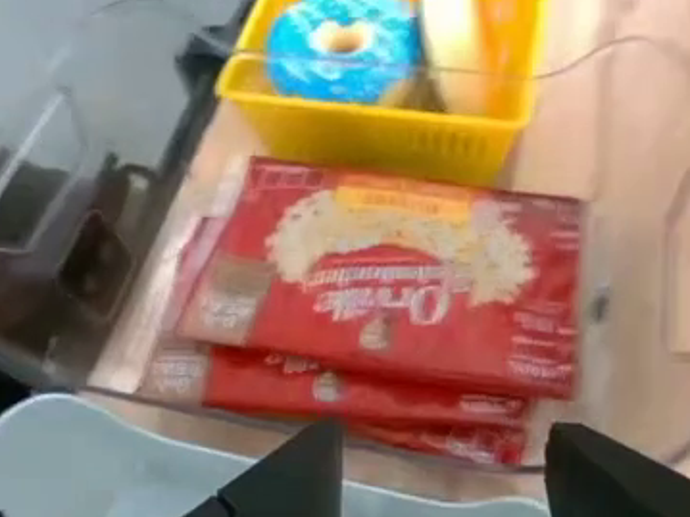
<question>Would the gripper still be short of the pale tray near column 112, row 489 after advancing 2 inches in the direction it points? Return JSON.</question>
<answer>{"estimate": true}</answer>
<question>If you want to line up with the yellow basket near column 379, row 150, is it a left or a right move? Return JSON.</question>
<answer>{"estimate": "left"}</answer>
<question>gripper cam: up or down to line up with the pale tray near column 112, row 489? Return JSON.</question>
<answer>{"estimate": "down"}</answer>
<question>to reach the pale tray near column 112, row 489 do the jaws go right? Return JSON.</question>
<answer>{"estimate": false}</answer>
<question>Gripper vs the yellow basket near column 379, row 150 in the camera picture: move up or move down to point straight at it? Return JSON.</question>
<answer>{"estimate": "up"}</answer>
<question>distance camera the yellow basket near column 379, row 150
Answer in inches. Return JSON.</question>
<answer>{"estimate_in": 12.3}</answer>
